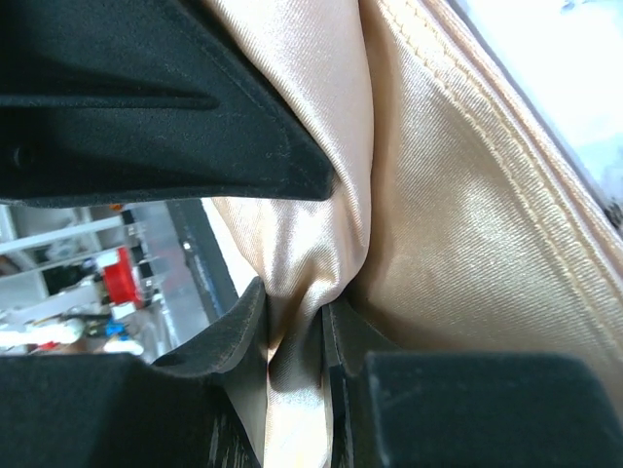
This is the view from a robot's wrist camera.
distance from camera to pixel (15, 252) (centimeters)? 214.8 centimeters
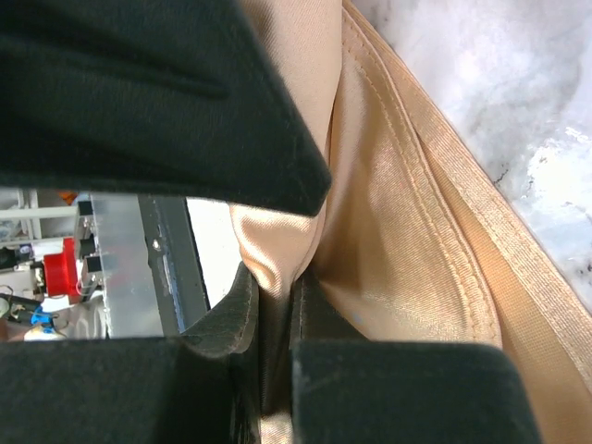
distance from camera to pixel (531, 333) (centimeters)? 8.5 centimeters
